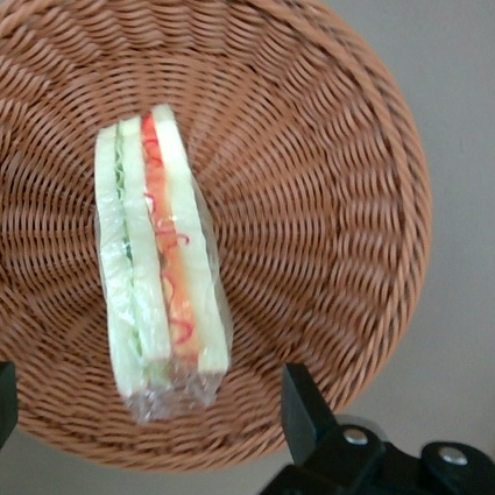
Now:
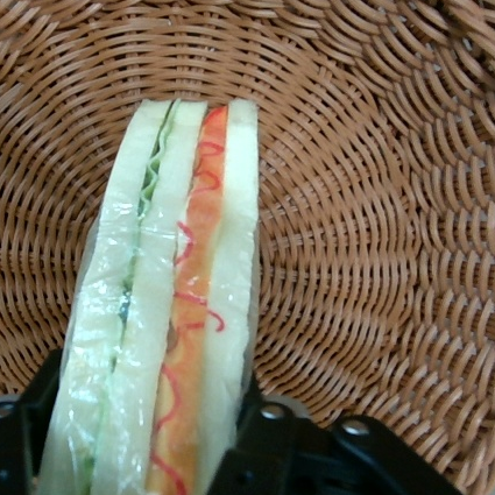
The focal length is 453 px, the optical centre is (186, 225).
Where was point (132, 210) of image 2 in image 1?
[114, 197]
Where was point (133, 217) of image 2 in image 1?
[116, 200]
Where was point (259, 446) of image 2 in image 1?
on the gripper
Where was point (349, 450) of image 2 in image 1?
on the gripper
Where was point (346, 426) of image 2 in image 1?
on the gripper
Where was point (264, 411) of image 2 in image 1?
on the gripper
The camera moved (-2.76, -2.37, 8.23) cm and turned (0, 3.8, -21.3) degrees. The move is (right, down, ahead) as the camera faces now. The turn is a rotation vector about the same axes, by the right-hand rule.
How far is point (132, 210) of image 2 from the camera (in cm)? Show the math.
In image 1: (114, 197)
Lens distortion: small
Without the rotation = (114, 197) rotated by (0, -3.8, 21.3) degrees = (99, 167)
Parallax in y = 167 - 210 = -43 px
Pixels from centre = 167 - 225 = -58 px
Depth = (focal length * move down - pixels from centre * move ahead) / parallax = (453 * (-2.37) - (-58) * 8.23) / (-43) = (-1073.61 - (-477.34)) / (-43) = -596.27 / (-43) = 13.9 cm
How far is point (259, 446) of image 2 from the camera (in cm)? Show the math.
In image 1: it moves with the camera, so can't triangulate
Depth by eye ≈ 9.7 cm
